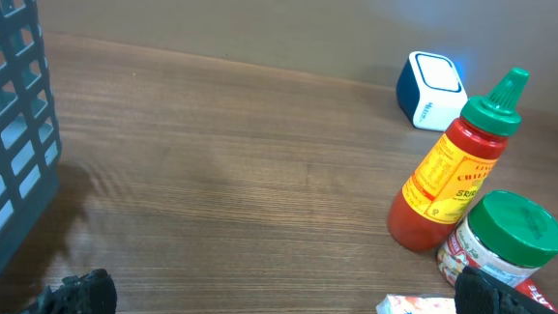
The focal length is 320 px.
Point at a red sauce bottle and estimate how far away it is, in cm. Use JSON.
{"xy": [437, 193], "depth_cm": 27.2}
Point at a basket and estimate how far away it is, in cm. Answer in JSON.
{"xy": [22, 146], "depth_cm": 21.5}
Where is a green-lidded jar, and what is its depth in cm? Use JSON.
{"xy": [506, 240], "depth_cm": 24.1}
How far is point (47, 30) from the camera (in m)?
0.526
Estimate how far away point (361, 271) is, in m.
0.290
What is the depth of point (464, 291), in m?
0.088
